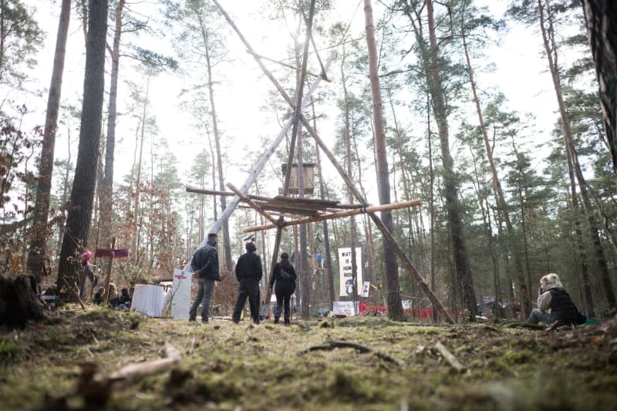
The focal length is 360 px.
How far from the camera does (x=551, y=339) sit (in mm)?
3014

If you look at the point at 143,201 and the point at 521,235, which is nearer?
the point at 143,201

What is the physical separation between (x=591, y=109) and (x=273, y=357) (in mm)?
20652

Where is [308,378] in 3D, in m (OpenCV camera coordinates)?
(0.00, 1.05, 2.16)

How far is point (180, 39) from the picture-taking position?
754 inches

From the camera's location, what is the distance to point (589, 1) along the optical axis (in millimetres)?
2641

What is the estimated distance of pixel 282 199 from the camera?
672 centimetres

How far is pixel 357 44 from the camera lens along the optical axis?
19922 millimetres

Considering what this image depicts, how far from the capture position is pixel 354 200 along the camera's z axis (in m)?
36.1

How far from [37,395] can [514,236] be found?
20.6m

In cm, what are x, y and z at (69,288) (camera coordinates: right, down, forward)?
(-409, 141, 611)

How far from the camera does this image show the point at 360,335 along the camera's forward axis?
4.51 metres

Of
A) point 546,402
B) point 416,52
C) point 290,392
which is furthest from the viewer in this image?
point 416,52

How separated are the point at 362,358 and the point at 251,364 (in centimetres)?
92

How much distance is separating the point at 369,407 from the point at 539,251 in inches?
1061

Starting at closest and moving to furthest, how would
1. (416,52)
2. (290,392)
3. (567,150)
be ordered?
(290,392)
(416,52)
(567,150)

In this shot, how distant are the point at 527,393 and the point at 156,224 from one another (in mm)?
15246

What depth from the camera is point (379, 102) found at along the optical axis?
412 inches

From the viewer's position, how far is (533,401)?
1.18 meters

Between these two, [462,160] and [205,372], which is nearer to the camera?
[205,372]

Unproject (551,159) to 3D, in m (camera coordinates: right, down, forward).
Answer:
(13.75, -2.61, 20.23)

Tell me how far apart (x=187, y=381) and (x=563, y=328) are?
4519 mm
